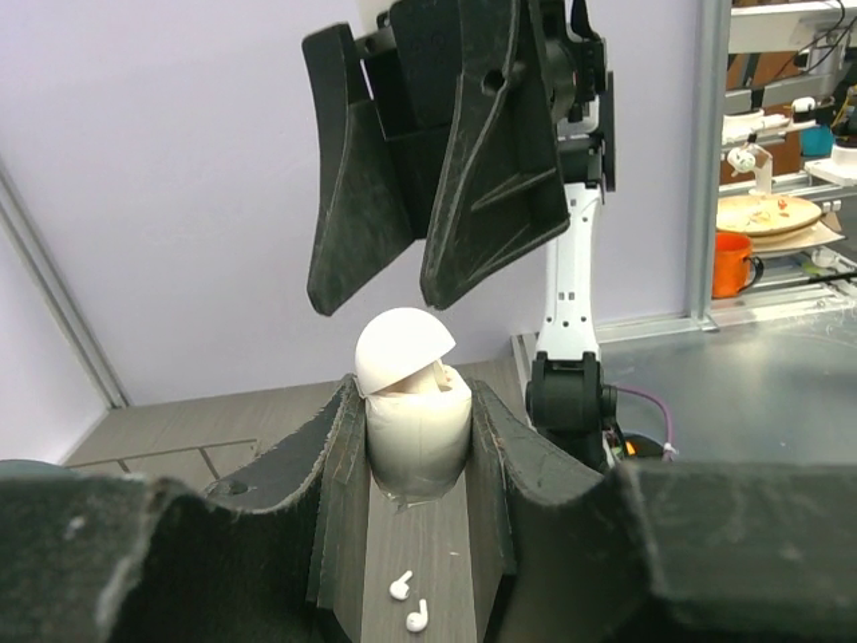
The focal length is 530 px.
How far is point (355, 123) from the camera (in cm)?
21.6
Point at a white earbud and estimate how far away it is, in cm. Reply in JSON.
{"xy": [418, 619], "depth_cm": 46.4}
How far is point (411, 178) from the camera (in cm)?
24.1
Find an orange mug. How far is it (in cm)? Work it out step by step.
Pixel: (733, 248)
Edge pixels: (737, 295), (741, 235)
Size in pixels = √((741 − 737)² + (295 − 235)²) = 60 px
Physical size ≈ 9.7 cm
Distance from the camera = focal length × physical size / size in pixels = 530 × 9.7 / 60 = 85.7 cm
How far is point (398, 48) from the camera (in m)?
0.215
